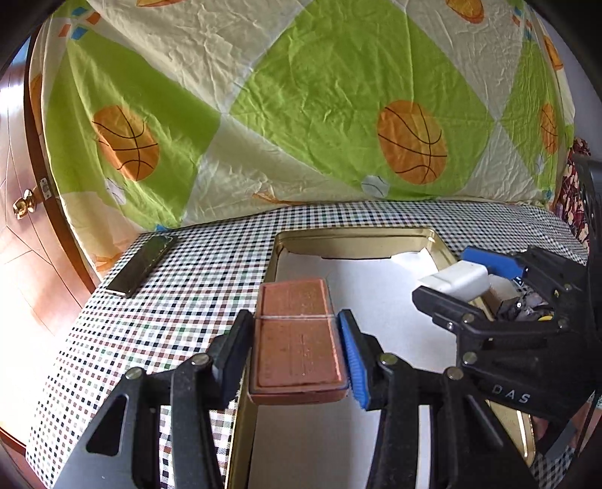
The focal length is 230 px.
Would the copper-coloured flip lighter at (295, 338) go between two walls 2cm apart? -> No.
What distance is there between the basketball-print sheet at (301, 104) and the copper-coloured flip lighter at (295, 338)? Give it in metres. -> 0.33m.
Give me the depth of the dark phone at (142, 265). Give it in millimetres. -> 324mm.
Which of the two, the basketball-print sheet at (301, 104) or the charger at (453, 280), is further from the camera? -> The basketball-print sheet.
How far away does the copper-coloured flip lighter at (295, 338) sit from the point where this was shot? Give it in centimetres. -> 10cm.
